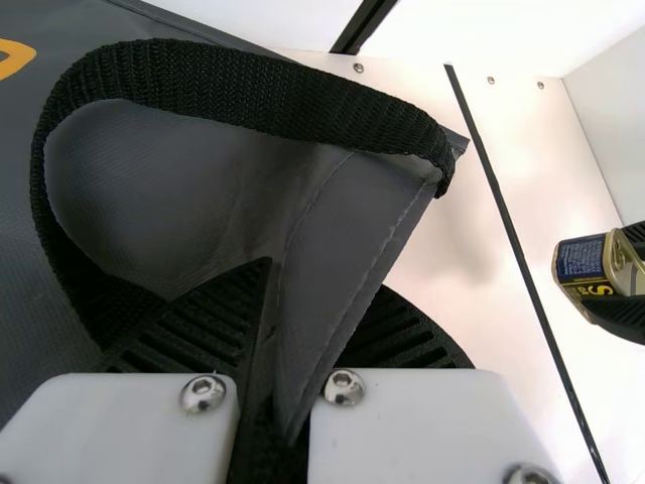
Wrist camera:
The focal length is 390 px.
Operator: Quick one: depth of point (x=467, y=112)?
Robot: ~552 mm
Operator: Quick one: depth of point (x=545, y=348)?
Robot: ~485 mm
Operator: Quick one: depth of point (x=423, y=40)?
Robot: ~496 mm
Operator: Quick one: depth of point (x=511, y=373)?
Robot: ~446 mm
Operator: Quick one: depth of point (x=609, y=227)?
Robot: ~640 mm
